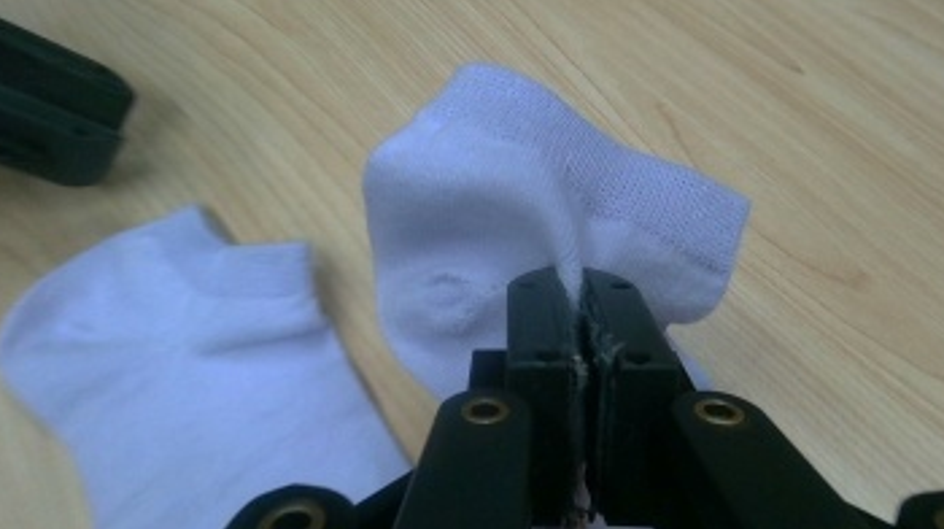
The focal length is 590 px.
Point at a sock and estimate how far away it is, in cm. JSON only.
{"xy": [173, 363], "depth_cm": 17.7}
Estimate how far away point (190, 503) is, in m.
0.161
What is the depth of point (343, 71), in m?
0.233
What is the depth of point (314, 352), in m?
0.177
